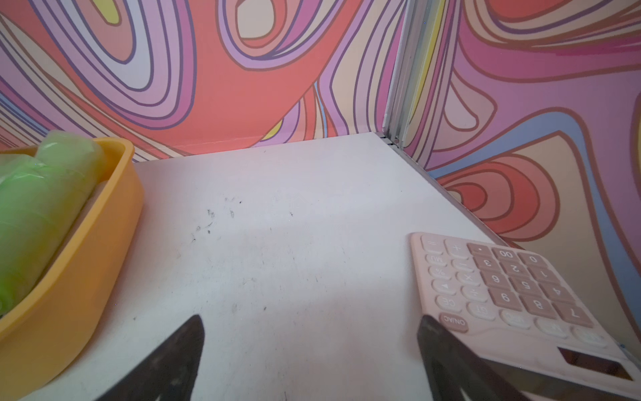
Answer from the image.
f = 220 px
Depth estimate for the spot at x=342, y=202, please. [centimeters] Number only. 29.2
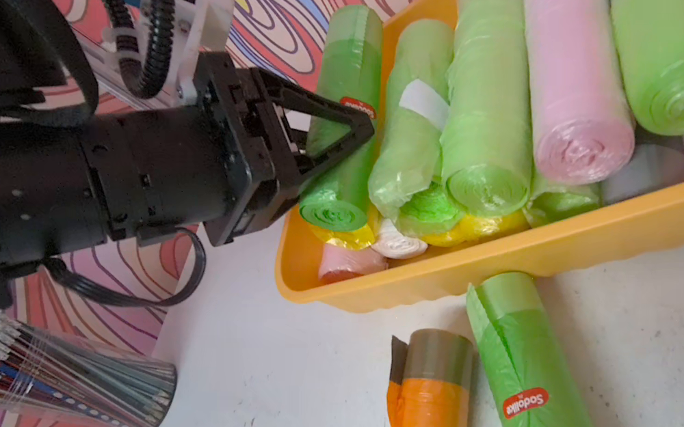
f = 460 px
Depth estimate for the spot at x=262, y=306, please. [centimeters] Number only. 53.1
